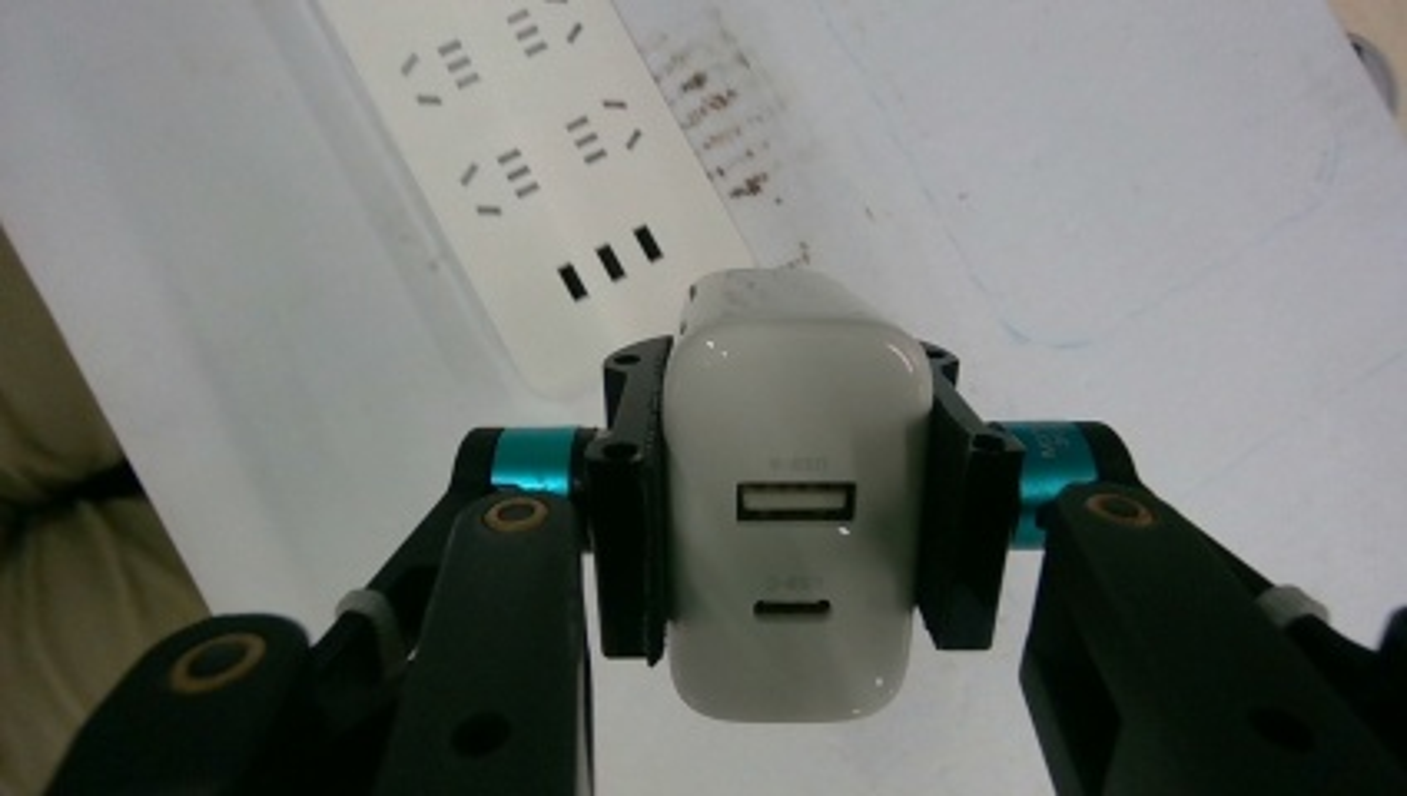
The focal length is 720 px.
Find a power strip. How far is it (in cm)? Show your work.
Position in the image: (555, 170)
Edges: (430, 206), (651, 84)
Span in pixels = √((651 − 430)² + (206 − 84)²) = 252 px
Real span ≈ 8.4 cm
Distance = focal length × real span ÷ span in pixels = 720 × 8.4 ÷ 252 = 24.0 cm
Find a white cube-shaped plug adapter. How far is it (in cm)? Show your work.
Position in the image: (798, 383)
Edges: (671, 495), (920, 495)
Span in pixels = 920 − 671 = 249 px
Real span ≈ 3.0 cm
Distance = focal length × real span ÷ span in pixels = 720 × 3.0 ÷ 249 = 8.7 cm
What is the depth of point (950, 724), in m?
0.267
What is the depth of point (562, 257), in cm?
23.6
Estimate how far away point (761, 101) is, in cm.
27.6
